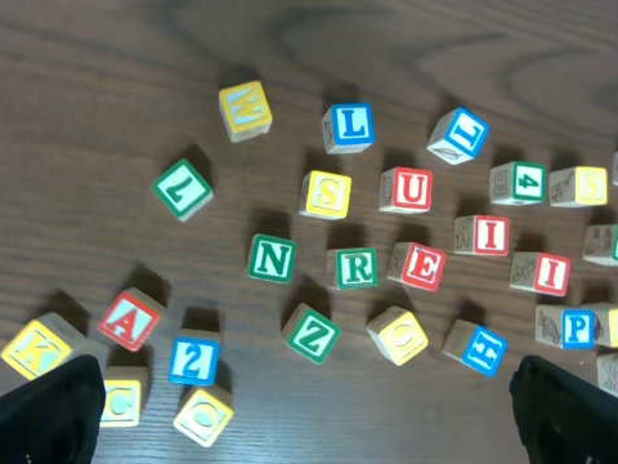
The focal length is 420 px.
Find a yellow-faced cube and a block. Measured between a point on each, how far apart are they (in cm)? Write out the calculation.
Yellow-faced cube: pixel (325, 186), depth ≈ 29.8 cm
Block: pixel (462, 129), depth ≈ 31.9 cm
Offset across the image ≈ 11.6 cm
Depth offset = 31.9 - 29.8 = 2.1 cm
Distance = √(offset across the image² + depth offset²) = √(11.6² + 2.1²) = 11.8 cm
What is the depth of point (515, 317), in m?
0.356
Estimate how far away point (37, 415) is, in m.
0.073
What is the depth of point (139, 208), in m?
0.303
